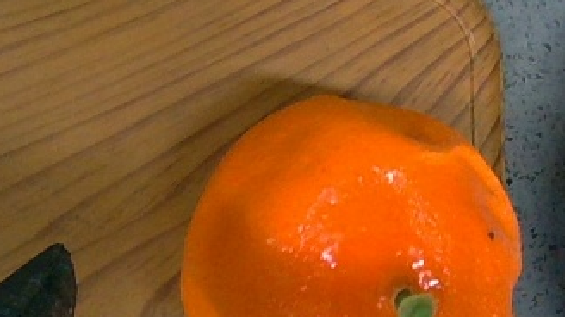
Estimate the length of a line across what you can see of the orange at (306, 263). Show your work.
True size ≈ 6.4 cm
Edges: (187, 240), (511, 305)
Size in pixels = sqrt((511 - 187)^2 + (305 - 240)^2) = 330 px
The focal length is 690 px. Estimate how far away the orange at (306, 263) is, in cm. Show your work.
Depth = focal length * true size / size in pixels = 690 * 6.4 / 330 = 13.4 cm
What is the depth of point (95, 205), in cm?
16.1
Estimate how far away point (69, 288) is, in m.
0.101
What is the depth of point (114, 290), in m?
0.161
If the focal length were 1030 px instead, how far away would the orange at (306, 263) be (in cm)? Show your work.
Depth = focal length * true size / size in pixels = 1030 * 6.4 / 330 = 20.0 cm
